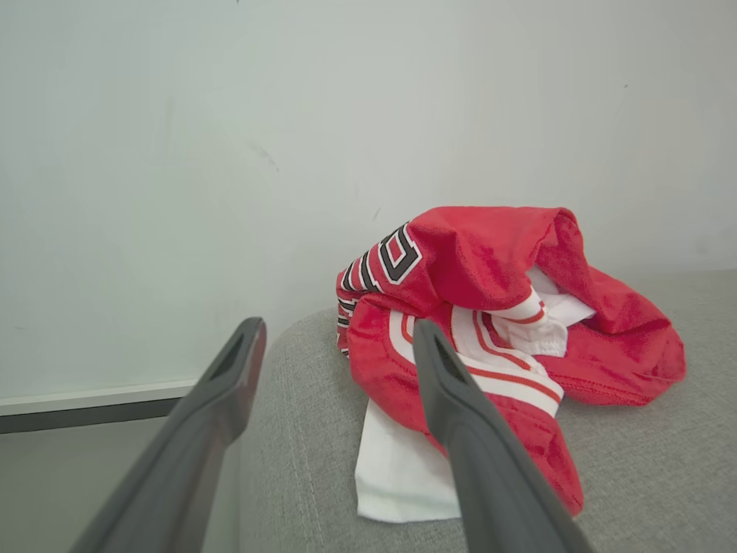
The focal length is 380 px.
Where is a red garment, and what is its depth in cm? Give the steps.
Position in the image: (442, 273)
Edge pixels: (384, 239), (594, 403)
Size in pixels = sqrt((594 - 384)^2 + (403 - 239)^2) = 266 px
Real size: about 14.6 cm
Distance = focal length * real size / size in pixels = 380 * 14.6 / 266 = 20.9 cm
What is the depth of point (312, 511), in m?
0.19
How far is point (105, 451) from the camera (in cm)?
57.8
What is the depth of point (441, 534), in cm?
16.2
